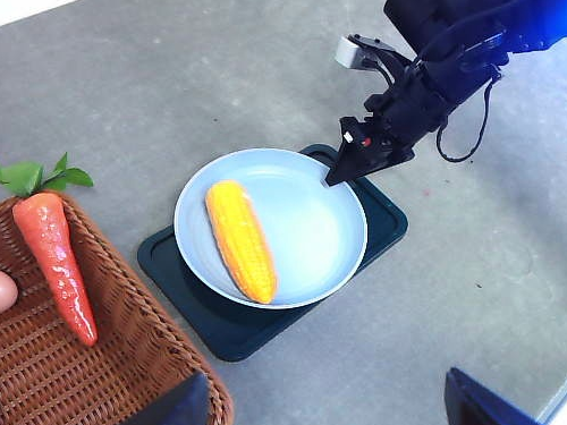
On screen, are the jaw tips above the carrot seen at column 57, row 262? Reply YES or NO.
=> NO
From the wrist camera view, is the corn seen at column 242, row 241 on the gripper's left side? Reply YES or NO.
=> YES
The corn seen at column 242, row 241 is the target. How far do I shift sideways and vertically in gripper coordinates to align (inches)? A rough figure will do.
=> 3 to the left; 4 down
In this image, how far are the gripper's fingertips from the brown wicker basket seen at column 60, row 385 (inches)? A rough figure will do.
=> 16
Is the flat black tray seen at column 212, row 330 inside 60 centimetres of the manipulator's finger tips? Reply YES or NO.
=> YES
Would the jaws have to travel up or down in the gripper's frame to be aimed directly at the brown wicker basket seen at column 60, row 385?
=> down
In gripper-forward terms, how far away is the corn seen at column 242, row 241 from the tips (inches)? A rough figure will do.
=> 15
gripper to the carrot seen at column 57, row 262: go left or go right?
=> left
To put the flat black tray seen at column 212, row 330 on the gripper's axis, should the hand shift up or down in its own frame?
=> down
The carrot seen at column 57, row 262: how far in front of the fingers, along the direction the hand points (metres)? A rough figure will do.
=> 0.32
